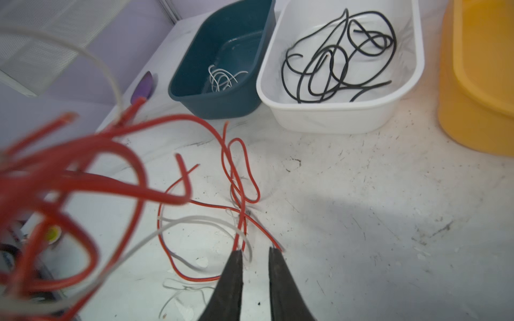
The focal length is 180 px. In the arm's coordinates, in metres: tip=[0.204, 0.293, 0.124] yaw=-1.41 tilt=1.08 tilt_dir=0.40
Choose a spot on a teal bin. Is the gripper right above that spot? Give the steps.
Teal bin: at (229, 45)
Where the gripper would land: (296, 266)
Offset right in the image ≈ -0.095 m
Offset up in the image ≈ 0.418 m
Image right, in the arm's axes = (cos(yaw), sin(yaw)) = (cos(-1.41), sin(-1.41)) = (0.160, -0.987)
Image up, in the arm's axes = (-sin(yaw), cos(yaw)) = (0.987, 0.160)
Move = offset right * image right + offset up * image up = -0.095 * (0.160, -0.987) + 0.418 * (0.987, 0.160) = (0.397, 0.161) m
Target = tip + move = (0.204, 0.293) + (0.397, 0.161) = (0.601, 0.454) m
Length of the move = sqrt(0.397^2 + 0.161^2) = 0.428 m
Lined up (within 0.02 m)? 0.428 >= 0.02, so no
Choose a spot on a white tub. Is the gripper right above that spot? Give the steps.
White tub: at (336, 116)
Where the gripper would land: (296, 266)
Offset right in the image ≈ 0.067 m
Offset up in the image ≈ 0.120 m
Image right, in the arm's axes = (cos(yaw), sin(yaw)) = (cos(-1.41), sin(-1.41)) = (0.160, -0.987)
Image up, in the arm's axes = (-sin(yaw), cos(yaw)) = (0.987, 0.160)
Move = offset right * image right + offset up * image up = 0.067 * (0.160, -0.987) + 0.120 * (0.987, 0.160) = (0.129, -0.047) m
Target = tip + move = (0.204, 0.293) + (0.129, -0.047) = (0.333, 0.246) m
Length of the move = sqrt(0.129^2 + (-0.047)^2) = 0.137 m
Lined up (within 0.02 m)? 0.137 >= 0.02, so no
